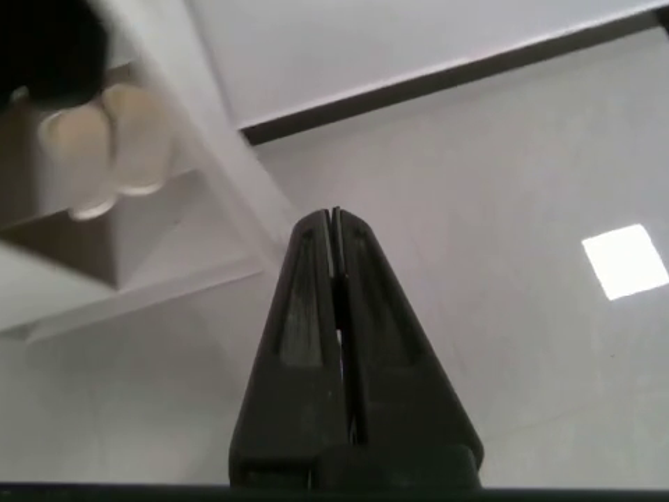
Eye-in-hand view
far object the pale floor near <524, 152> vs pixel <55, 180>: The pale floor near <524, 152>
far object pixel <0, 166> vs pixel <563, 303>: Pixel <563, 303>
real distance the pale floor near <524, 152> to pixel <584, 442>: 23.3 in
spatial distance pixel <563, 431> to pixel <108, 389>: 36.0 in
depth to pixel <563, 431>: 36.2 in
